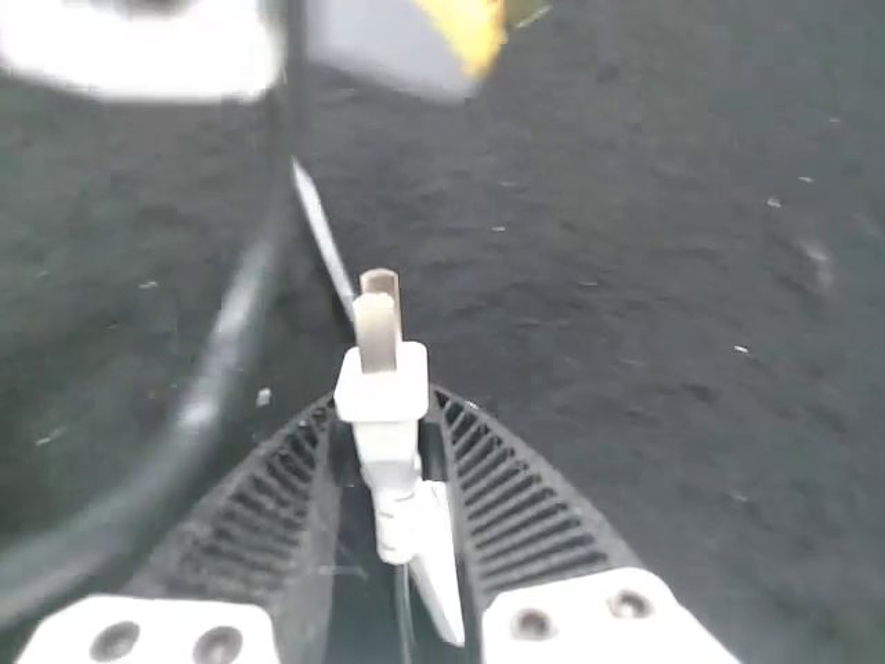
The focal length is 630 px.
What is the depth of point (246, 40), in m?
0.20
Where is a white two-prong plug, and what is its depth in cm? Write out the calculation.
Position in the image: (380, 365)
Opposite edges: (339, 417), (422, 417)
Size in the image = 422 - 339 = 83 px
Real size ≈ 1.4 cm
Distance from the camera = focal length * real size / size in the image = 630 * 1.4 / 83 = 10.6 cm
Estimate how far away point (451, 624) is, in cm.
14.1
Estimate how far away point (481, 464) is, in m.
0.10
